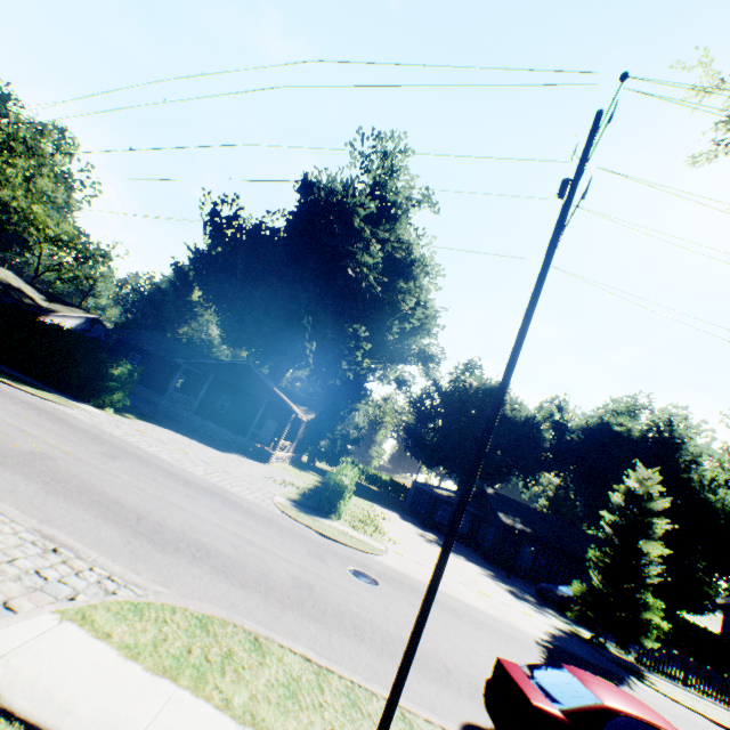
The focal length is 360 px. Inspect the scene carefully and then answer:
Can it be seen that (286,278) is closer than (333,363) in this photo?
Yes

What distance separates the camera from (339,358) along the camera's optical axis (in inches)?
1460

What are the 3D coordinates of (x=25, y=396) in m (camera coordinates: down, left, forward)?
(1.35, 14.57, 15.67)

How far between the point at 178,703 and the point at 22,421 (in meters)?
12.3

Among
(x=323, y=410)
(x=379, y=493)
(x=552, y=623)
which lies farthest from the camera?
(x=379, y=493)

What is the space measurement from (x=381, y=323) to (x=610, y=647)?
106 ft

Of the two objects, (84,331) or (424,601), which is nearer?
(424,601)

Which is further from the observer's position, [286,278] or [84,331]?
[84,331]

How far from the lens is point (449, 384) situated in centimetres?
5944

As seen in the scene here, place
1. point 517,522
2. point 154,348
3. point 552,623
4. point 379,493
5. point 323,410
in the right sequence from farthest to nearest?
point 379,493
point 323,410
point 154,348
point 517,522
point 552,623

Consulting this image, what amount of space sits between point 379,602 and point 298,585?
273 centimetres

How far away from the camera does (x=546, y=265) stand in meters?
6.79

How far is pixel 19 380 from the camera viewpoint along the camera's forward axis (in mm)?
17906

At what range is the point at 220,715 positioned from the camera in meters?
4.38

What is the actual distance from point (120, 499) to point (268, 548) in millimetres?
4223

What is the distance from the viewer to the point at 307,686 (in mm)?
5551

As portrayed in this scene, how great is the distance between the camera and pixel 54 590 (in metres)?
5.25

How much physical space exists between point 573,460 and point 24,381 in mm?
48688

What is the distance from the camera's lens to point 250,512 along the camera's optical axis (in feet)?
44.4

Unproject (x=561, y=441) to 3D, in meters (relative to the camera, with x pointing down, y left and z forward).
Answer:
(8.85, -22.62, 41.97)

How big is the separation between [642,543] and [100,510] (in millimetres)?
23347

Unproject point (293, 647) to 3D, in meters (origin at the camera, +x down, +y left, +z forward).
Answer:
(4.92, 1.24, 6.37)

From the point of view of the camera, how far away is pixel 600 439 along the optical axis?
137 ft
